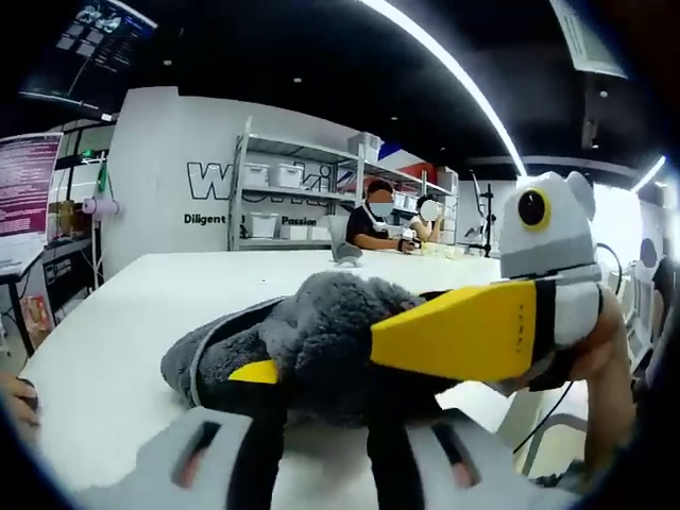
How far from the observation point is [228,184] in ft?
7.987

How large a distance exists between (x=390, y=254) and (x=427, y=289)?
0.784 m

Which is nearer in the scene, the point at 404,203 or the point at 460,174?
the point at 404,203

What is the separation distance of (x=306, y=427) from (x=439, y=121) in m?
4.016

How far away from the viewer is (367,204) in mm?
1778

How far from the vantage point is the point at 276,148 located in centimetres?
239.7

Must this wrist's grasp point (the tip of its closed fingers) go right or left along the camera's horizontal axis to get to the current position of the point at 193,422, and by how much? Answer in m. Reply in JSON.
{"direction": "left", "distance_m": 0.040}

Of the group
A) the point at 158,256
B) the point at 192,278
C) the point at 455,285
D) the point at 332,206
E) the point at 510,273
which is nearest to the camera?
the point at 510,273

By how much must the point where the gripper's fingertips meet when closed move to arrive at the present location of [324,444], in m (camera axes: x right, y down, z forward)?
(-0.004, 0.095, 0.004)

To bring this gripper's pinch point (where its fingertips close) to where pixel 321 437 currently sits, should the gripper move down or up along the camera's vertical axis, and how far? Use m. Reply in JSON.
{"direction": "down", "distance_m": 0.094}

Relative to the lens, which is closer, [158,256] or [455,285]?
[455,285]

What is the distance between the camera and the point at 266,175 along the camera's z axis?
2.187 meters

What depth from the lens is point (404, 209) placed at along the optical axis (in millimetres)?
3490

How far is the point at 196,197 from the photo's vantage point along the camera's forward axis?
2.225 metres

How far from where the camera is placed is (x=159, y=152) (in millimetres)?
1788

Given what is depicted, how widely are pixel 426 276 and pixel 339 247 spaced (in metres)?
0.372

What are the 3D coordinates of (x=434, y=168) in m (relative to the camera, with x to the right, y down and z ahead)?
(2.475, -2.172, 4.765)

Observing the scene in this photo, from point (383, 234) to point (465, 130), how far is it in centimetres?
315.2

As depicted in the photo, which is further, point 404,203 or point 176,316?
point 404,203

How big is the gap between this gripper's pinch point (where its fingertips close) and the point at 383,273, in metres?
0.686

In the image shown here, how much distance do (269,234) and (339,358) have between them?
8.153 ft

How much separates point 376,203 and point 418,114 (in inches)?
88.51

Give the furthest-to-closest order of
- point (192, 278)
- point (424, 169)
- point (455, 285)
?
point (424, 169)
point (455, 285)
point (192, 278)

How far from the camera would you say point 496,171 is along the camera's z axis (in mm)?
3994

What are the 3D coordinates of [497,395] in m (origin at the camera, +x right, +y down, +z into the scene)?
(0.182, 0.153, 0.159)

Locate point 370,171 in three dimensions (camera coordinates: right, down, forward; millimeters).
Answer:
(583, -1331, 3269)

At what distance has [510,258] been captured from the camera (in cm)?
11.5
